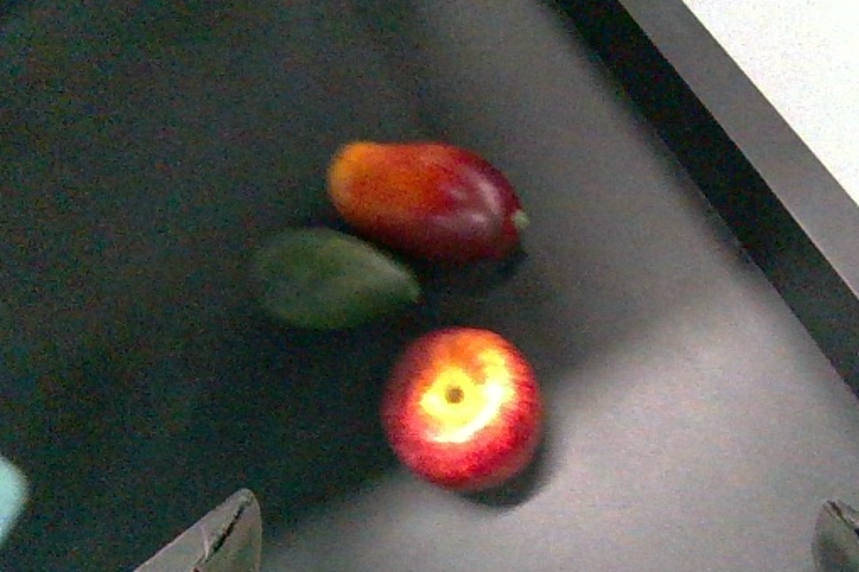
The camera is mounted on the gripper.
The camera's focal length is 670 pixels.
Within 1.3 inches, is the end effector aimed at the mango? no
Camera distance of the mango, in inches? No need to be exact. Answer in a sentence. From where the picture was taken, the mango is about 14 inches away.
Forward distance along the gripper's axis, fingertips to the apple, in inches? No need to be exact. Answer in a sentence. The along-axis distance from the fingertips to the apple works out to 7 inches.
